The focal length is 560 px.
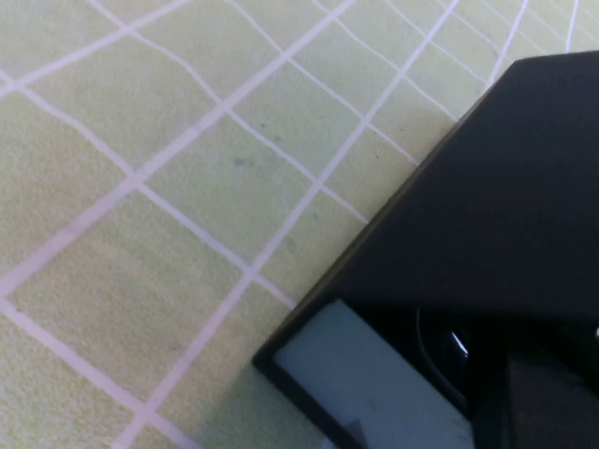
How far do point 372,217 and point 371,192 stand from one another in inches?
0.46

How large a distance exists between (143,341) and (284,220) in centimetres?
5.9

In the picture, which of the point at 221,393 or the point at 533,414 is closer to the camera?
the point at 533,414

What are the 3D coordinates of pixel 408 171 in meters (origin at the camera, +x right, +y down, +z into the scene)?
(0.042, -0.023, 0.213)

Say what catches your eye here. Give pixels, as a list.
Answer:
- black case [506,187]
- glasses [448,339]

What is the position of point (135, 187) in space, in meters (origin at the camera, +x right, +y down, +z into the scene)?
(-0.042, -0.012, 0.148)

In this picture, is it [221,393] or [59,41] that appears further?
[59,41]

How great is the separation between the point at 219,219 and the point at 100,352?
0.05 m

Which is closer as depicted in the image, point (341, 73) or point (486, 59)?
point (341, 73)

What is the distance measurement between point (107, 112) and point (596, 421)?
13.5 cm

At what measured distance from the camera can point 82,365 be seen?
117mm

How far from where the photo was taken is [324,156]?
193 millimetres

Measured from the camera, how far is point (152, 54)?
17.8 cm

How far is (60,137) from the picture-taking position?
14.4 centimetres

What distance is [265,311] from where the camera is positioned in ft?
0.48

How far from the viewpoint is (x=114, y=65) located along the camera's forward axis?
167 mm

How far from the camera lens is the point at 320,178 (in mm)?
186

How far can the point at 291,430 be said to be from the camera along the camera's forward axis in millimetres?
132
